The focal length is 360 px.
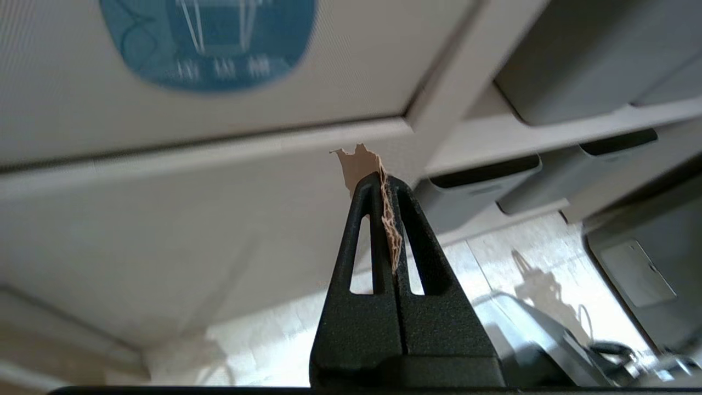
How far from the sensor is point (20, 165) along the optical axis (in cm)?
21.7

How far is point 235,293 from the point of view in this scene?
1.863ft

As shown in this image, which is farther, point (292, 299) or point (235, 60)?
point (292, 299)

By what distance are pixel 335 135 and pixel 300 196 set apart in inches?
3.29

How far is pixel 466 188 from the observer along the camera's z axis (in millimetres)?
598

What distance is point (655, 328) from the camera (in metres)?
0.913

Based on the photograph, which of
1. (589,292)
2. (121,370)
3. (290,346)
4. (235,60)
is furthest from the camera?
(589,292)

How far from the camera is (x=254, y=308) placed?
0.699m

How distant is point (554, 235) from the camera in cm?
102.4

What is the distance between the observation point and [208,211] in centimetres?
31.5

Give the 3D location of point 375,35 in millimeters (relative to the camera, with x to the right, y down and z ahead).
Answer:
(16, -103, 217)

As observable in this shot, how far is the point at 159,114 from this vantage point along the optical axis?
21.6 centimetres

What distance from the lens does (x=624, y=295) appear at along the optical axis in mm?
962

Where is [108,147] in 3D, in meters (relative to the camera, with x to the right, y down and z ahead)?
(-0.157, -0.036, 0.229)

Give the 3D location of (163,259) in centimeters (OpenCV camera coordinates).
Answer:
(-19.3, 5.8, 36.8)

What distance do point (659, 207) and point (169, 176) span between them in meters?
1.067

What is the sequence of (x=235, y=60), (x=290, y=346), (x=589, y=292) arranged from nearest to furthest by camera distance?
(x=235, y=60) → (x=290, y=346) → (x=589, y=292)

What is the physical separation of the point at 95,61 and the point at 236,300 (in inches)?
19.57

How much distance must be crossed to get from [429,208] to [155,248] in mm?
445

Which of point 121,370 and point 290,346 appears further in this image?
point 290,346

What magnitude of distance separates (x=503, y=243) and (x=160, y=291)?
0.841 metres

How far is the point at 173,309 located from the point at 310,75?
44.7cm

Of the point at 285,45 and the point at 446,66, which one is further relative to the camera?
the point at 446,66
